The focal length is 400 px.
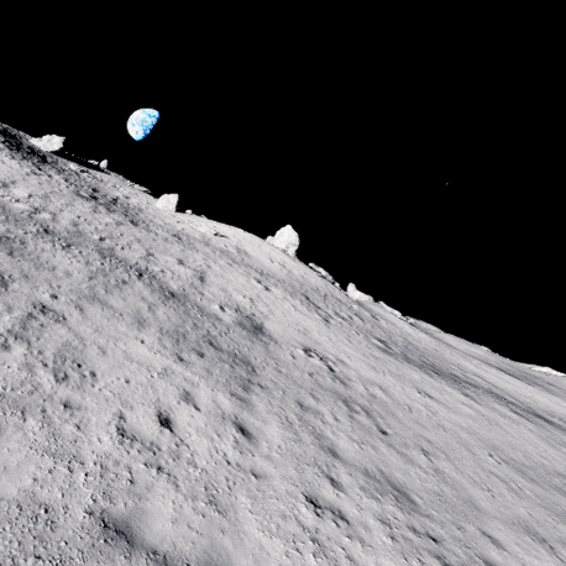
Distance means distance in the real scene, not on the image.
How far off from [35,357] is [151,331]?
4188 millimetres

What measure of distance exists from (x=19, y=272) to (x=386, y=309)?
41.9m

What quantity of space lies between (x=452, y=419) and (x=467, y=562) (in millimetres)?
9058

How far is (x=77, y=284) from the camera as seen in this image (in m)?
14.5

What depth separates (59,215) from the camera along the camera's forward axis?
22.7 metres

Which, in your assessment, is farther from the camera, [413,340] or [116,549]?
[413,340]

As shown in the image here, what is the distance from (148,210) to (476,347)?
46639 millimetres

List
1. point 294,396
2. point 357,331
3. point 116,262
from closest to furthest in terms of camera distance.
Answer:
point 294,396 < point 116,262 < point 357,331

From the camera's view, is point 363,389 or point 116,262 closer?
point 363,389

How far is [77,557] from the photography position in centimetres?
541

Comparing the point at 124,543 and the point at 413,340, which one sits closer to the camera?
the point at 124,543

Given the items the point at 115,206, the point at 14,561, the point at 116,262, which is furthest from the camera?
the point at 115,206

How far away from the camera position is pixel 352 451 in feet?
36.4

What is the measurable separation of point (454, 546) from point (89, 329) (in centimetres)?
1071

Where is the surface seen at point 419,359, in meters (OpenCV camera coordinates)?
(9.37, 5.16, 27.51)

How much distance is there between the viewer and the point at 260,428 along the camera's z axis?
1035 cm

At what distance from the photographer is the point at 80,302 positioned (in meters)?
13.2

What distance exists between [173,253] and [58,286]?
12.2 metres

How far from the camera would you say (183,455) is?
8216 millimetres

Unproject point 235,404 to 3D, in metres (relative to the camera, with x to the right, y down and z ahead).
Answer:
(-1.29, 3.29, 10.95)

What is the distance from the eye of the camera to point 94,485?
21.8 ft

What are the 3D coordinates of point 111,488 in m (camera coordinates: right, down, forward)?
(-2.83, 3.38, 6.73)

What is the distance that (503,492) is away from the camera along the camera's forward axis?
12431mm
